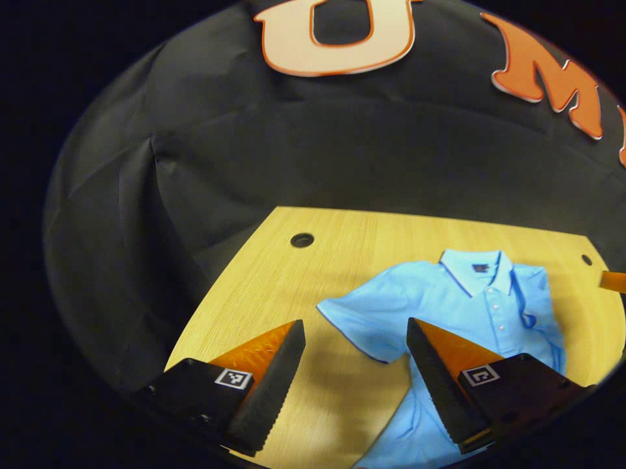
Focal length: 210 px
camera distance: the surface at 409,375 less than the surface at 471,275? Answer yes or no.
yes
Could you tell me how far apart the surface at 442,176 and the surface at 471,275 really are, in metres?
Roughly 0.235 m in a straight line.
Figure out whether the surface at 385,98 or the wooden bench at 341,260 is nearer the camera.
The surface at 385,98 is the nearer one.
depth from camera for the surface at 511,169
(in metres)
The camera is 0.263 m from the surface at 511,169.
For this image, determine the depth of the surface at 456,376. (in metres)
Around 0.056 m.
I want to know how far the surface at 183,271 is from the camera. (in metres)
Around 0.559 m.
